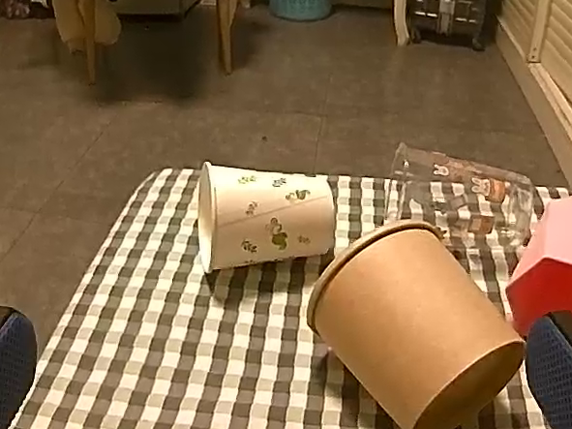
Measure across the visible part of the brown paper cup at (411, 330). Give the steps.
True span ≈ 7.5 cm
Opposite edges: (357, 379), (471, 279)
Apparent span = √((471 − 357)² + (379 − 279)²) = 152 px
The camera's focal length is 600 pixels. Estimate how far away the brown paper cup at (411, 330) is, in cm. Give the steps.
Distance = focal length × true span / apparent span = 600 × 7.5 / 152 = 29.6 cm
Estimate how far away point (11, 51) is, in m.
2.189
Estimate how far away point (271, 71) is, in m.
2.047
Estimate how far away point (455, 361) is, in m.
0.244
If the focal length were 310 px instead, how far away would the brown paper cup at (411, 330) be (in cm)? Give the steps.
Distance = focal length × true span / apparent span = 310 × 7.5 / 152 = 15.3 cm
